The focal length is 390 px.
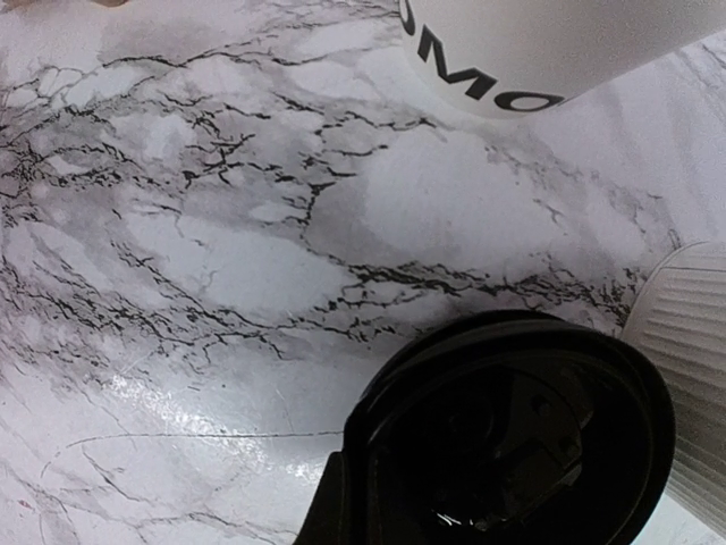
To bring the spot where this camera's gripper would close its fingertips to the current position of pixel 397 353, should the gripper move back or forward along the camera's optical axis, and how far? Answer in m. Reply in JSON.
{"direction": "forward", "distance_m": 0.024}

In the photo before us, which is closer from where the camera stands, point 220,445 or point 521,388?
point 521,388

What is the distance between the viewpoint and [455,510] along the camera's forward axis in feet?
0.319

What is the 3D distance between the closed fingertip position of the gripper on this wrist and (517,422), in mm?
46

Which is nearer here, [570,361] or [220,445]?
[570,361]

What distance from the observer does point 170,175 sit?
4.51 inches

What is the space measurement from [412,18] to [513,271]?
0.081 meters

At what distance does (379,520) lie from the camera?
0.063 metres

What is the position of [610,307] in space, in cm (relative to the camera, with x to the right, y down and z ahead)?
(9.2, 1.3, 11.9)

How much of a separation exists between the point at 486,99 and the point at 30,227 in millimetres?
164

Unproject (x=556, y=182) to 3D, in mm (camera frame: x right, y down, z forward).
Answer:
(68, -29, 118)

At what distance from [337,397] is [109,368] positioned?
0.080m

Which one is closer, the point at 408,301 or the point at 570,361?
the point at 570,361

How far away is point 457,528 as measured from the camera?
9.7 cm

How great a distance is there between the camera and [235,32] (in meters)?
0.114

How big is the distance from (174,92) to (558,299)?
147 millimetres

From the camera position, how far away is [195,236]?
11.5 centimetres

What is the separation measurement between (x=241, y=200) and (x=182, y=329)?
0.045 metres

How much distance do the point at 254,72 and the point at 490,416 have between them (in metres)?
0.127

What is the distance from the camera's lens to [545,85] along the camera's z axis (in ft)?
0.261

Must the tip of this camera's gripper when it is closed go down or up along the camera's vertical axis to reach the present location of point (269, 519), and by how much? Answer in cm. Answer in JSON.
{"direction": "down", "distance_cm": 3.7}

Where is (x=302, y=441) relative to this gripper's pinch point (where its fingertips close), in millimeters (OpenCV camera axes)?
(-18, 4, 24)

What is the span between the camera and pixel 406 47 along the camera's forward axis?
111mm

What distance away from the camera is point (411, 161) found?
0.116m

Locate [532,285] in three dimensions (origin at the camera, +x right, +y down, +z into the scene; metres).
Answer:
(0.058, 0.005, 0.118)
